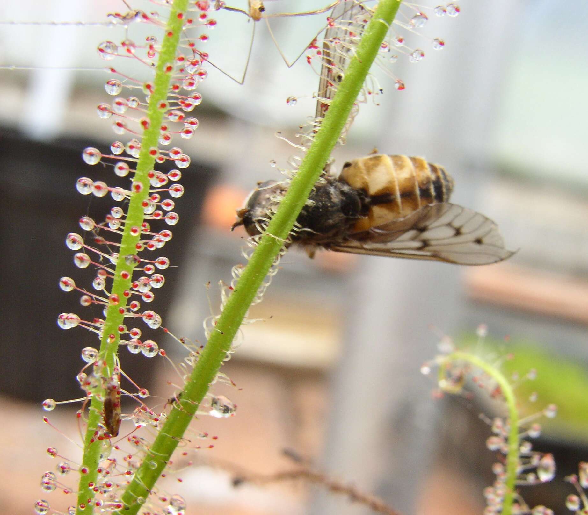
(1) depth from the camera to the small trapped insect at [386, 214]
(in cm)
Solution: 5.8
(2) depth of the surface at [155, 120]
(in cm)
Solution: 3.9
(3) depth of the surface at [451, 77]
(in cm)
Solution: 8.0
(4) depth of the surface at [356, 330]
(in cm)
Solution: 8.6
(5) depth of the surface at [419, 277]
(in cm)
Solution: 8.2
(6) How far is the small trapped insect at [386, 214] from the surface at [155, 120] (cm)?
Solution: 2.3
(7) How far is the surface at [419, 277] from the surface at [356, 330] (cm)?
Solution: 0.9
